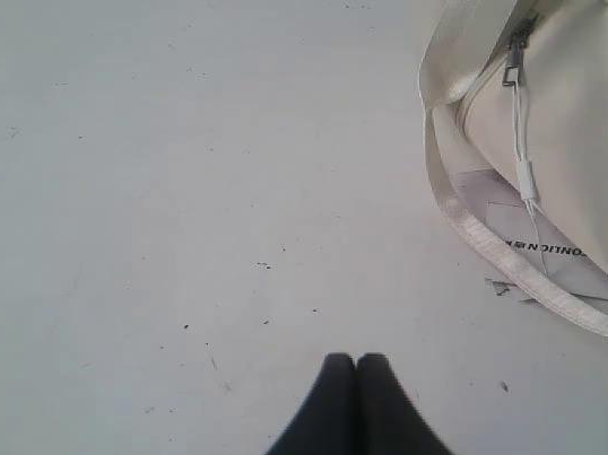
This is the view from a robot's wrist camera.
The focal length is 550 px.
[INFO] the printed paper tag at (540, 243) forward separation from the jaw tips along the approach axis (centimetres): 19.1
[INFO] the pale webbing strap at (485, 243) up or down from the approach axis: down
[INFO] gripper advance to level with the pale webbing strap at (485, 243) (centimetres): 18.8
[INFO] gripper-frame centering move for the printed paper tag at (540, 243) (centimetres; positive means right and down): [10.6, 3.6]
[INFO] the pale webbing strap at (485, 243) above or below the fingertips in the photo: above
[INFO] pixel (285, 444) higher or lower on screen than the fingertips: lower
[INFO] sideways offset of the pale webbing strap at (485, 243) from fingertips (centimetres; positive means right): 7.4
